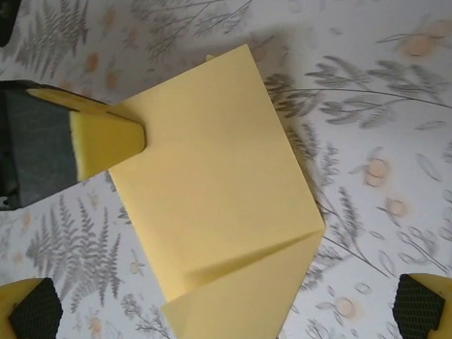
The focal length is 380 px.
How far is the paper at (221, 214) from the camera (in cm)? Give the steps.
Actual size ≈ 14.4 cm
Opposite edges: (164, 83), (274, 337)
Size in the image = √((274 - 164)² + (337 - 83)²) = 277 px
Depth = focal length × actual size / size in the image = 380 × 14.4 / 277 = 19.8 cm
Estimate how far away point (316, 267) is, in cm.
19.4
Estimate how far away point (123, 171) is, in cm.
21.0
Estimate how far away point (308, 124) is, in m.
0.206
